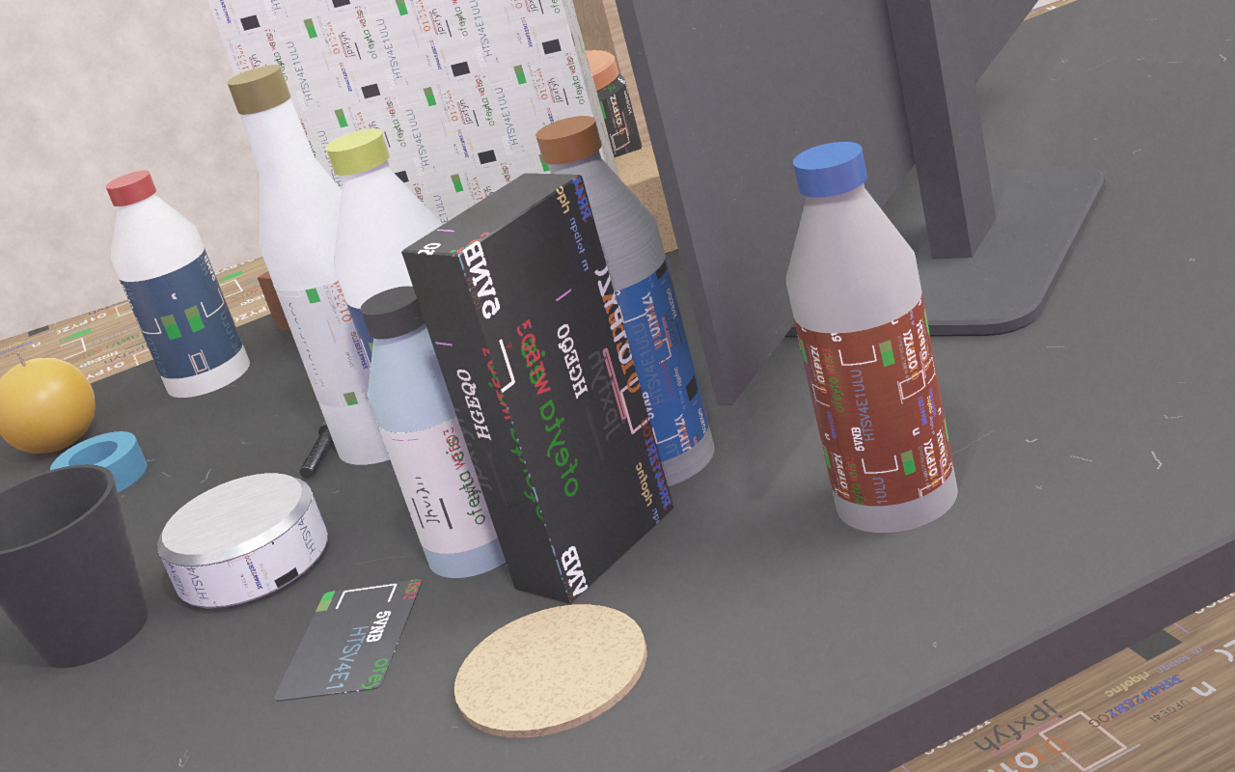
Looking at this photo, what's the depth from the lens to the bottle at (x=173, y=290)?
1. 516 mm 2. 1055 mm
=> 2.
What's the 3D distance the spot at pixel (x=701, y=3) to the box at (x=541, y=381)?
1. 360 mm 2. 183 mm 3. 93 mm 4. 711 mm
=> 2.
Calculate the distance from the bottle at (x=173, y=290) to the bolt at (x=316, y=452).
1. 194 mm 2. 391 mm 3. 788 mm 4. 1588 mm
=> 1.
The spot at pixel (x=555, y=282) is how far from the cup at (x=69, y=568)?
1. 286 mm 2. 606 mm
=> 1.
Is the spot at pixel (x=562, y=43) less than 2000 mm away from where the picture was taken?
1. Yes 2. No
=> 1.
